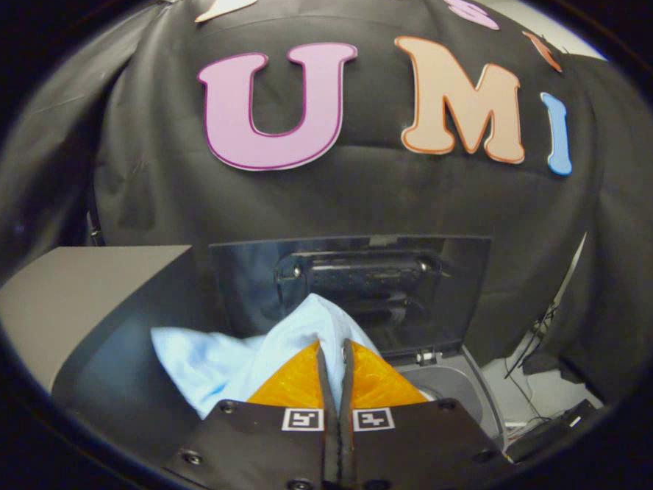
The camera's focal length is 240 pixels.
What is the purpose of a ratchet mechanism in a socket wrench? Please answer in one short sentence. It allows the handle to swing back without turning the fastener in reverse.
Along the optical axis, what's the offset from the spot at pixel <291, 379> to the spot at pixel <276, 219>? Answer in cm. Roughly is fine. 37
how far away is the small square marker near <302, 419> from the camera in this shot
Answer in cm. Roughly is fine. 6
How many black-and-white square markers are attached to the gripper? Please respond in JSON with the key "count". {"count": 2}
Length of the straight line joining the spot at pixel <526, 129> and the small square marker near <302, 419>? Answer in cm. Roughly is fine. 67
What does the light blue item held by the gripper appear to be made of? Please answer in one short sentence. It appears to be made of soft fabric.
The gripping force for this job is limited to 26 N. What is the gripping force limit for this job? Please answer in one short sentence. The gripping force is limited to 26 N.
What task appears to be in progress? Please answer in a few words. Handling a piece of laundry.
